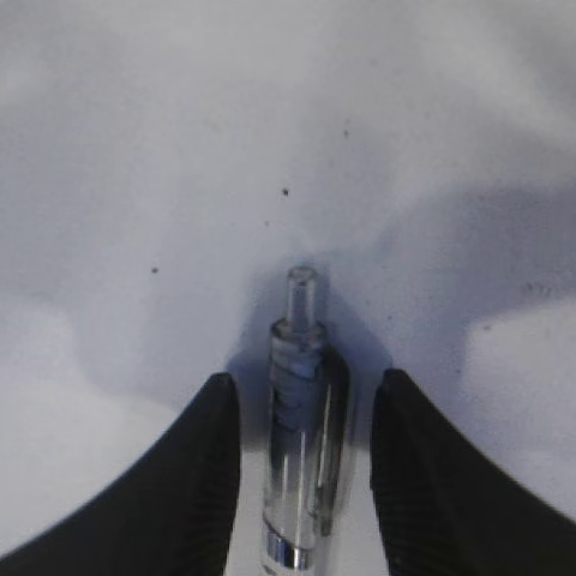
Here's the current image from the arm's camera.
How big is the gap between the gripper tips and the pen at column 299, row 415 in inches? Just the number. 0.4
